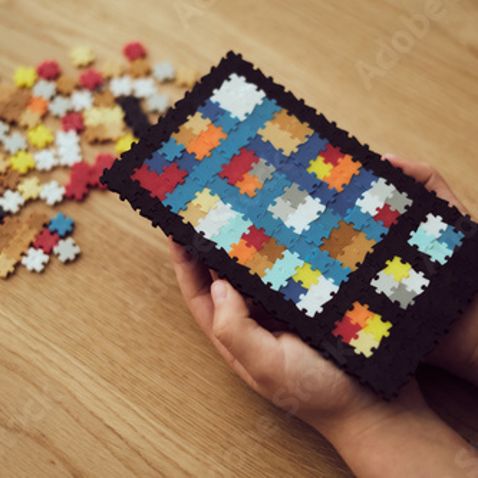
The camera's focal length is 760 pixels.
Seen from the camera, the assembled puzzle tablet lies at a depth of 35 cm.
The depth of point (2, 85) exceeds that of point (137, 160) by 10 cm.
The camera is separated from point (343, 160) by 36 cm.
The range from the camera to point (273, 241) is 34 cm.
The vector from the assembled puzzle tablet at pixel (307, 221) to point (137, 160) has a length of 8 cm.
